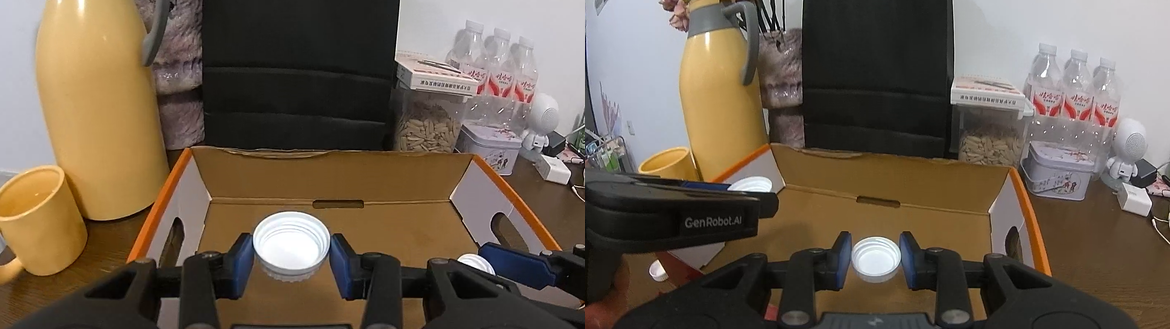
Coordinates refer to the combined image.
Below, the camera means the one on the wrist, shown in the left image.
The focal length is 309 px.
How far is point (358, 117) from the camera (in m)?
0.408
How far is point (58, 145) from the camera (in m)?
0.255
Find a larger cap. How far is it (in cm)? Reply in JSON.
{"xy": [291, 246], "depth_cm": 15.2}
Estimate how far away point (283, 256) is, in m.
0.147
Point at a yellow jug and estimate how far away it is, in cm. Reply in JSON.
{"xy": [96, 100], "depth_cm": 24.6}
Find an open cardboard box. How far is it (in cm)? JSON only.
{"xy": [333, 168], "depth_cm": 32.3}
